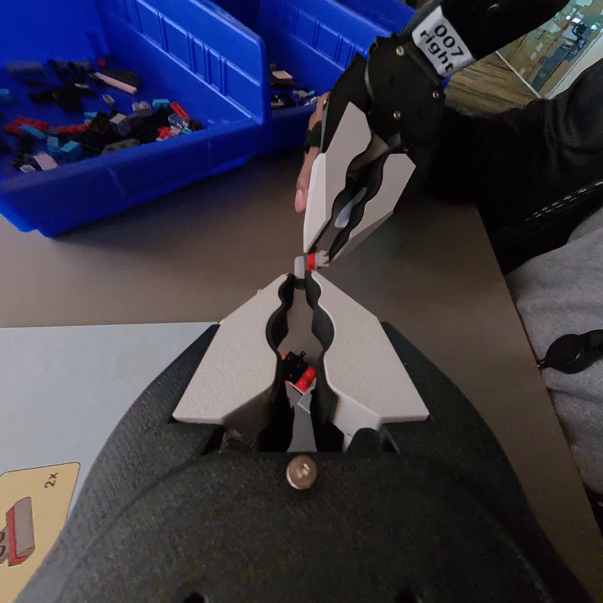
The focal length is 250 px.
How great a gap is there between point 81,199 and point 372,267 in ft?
0.755

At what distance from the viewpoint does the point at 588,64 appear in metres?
2.974

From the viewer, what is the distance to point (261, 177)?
0.280 m

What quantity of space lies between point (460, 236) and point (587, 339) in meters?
0.157

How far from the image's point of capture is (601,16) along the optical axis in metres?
3.097

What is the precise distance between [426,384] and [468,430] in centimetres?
1.4

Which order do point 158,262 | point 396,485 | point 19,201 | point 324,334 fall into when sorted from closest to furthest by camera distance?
point 396,485, point 324,334, point 19,201, point 158,262

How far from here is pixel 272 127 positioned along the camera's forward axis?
0.253 meters

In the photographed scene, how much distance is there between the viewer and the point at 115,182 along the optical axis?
0.579 feet

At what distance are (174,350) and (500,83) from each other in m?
5.533

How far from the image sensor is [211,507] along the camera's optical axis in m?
0.046

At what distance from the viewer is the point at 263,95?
222mm

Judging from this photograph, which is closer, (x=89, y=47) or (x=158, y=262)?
(x=158, y=262)

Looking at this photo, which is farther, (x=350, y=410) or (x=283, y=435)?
(x=283, y=435)

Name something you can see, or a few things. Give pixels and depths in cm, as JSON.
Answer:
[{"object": "instruction booklet", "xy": [81, 391], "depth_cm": 14.3}, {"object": "brown table", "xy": [163, 277], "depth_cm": 19.2}]

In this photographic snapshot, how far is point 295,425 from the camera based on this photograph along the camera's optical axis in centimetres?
15.8

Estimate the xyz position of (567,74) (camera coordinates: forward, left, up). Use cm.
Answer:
(318.5, -334.3, 286.1)

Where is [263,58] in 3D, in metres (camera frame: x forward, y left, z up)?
(0.205, 0.031, 0.197)
